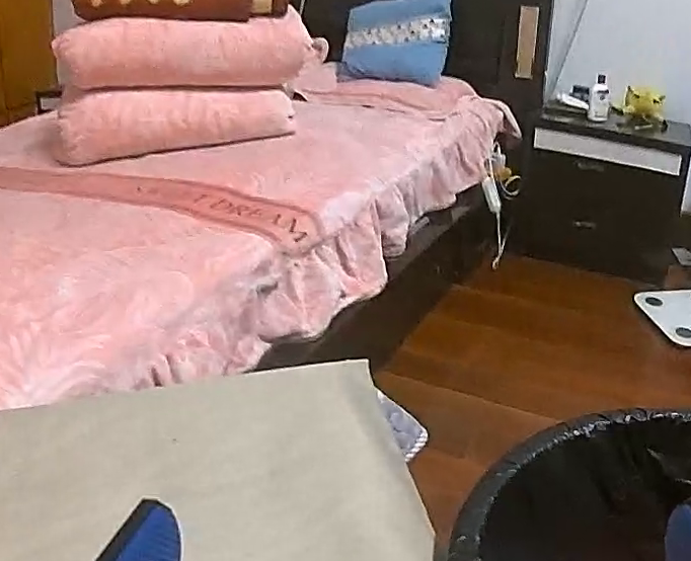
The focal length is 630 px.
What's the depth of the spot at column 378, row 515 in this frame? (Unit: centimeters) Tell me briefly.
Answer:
The distance between the lens and the spot at column 378, row 515 is 39.8 centimeters.
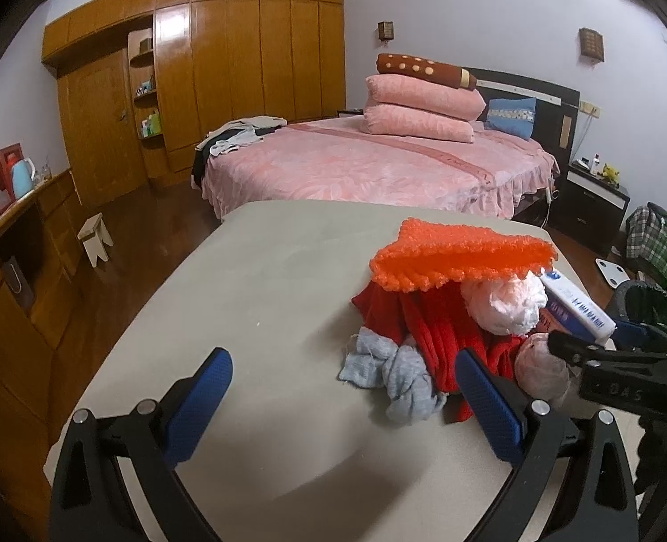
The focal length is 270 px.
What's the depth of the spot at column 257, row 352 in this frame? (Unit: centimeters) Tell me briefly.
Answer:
The distance between the lens and the spot at column 257, row 352 is 22.8 centimeters.
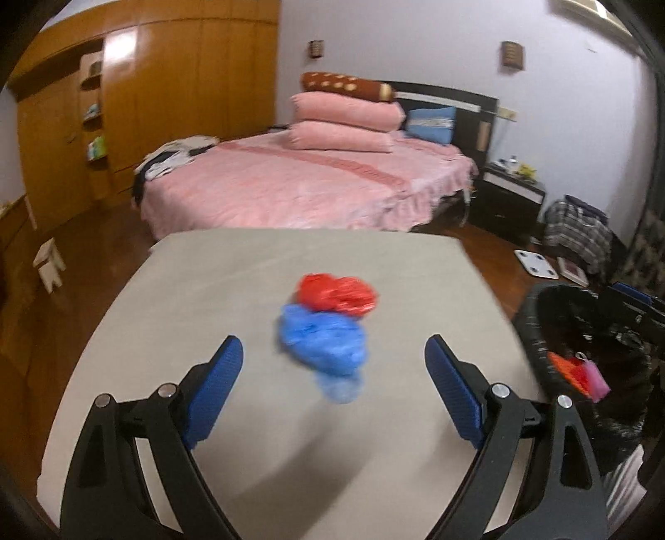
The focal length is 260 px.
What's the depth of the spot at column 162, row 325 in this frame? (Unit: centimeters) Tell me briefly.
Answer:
The distance between the lens and the spot at column 162, row 325 is 25.9 centimeters.
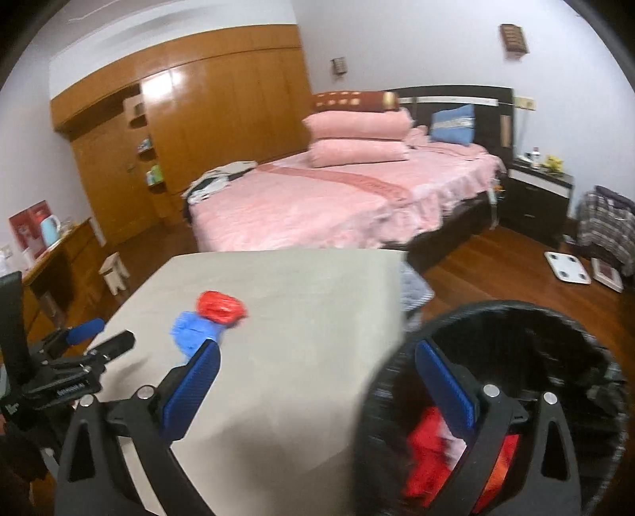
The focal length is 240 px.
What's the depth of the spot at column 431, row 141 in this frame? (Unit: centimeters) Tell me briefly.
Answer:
The distance between the lens and the spot at column 431, row 141 is 158.5 centimeters.
